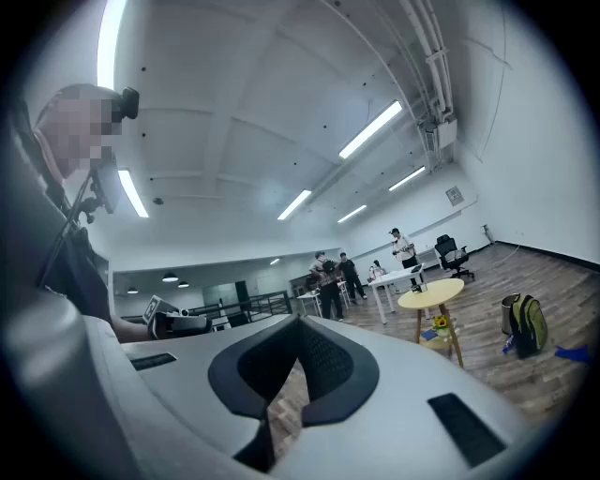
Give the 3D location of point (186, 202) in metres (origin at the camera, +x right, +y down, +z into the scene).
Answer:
(-3.582, -1.182, 3.769)

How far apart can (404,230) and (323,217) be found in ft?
12.08

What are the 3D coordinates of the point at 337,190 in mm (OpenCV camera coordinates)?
(1447, -1760, 4926)

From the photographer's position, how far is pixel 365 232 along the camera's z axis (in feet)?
22.04

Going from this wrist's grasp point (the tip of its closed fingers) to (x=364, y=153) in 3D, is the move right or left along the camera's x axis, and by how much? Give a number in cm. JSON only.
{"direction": "right", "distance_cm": 175.0}

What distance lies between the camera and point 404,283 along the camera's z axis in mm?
4326

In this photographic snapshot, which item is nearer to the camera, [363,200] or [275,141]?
[275,141]

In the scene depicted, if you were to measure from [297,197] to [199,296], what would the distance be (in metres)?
8.79

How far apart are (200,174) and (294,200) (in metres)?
2.57

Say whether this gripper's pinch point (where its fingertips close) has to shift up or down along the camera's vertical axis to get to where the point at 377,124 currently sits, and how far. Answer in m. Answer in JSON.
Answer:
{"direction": "up", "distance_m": 1.905}

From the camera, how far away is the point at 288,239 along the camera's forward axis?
573.6cm

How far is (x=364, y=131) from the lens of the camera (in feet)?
6.18

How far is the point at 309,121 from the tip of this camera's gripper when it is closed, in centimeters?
346.2

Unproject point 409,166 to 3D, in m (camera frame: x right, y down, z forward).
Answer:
(3.634, -2.381, 3.651)

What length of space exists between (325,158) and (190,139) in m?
3.33

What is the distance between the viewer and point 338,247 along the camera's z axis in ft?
24.71

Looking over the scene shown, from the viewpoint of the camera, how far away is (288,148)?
3.07 m

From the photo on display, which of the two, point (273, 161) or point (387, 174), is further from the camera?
point (387, 174)

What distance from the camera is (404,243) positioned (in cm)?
349.9

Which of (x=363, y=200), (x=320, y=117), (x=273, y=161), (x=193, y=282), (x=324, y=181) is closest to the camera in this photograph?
(x=320, y=117)

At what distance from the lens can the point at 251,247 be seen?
15.579ft

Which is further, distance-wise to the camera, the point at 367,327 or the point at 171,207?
the point at 171,207

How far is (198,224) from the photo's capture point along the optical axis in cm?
388.7

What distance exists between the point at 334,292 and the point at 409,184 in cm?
534.1

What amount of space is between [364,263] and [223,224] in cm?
664.7

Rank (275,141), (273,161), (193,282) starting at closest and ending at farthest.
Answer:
(275,141)
(273,161)
(193,282)

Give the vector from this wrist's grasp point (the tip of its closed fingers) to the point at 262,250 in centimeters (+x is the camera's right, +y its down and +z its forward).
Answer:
(-125.5, 37.0, 486.6)
